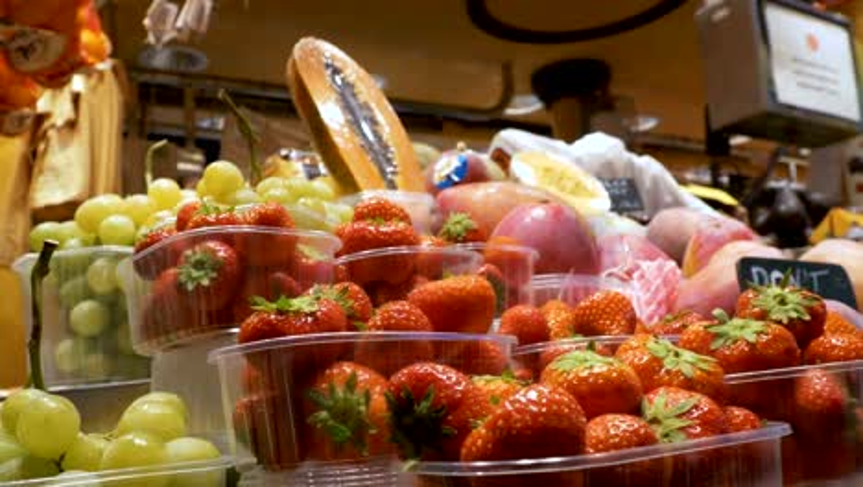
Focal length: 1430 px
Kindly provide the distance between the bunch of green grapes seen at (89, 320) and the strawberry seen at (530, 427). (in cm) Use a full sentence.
Measured point to point, the bunch of green grapes seen at (89, 320) and the strawberry seen at (530, 427) are 38.9 centimeters apart.

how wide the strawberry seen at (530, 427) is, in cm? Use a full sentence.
The width of the strawberry seen at (530, 427) is 3.9 centimeters.

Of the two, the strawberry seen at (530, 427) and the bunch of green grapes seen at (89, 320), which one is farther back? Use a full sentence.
In terms of distance to the camera, between the strawberry seen at (530, 427) and the bunch of green grapes seen at (89, 320) the larger belongs to the bunch of green grapes.

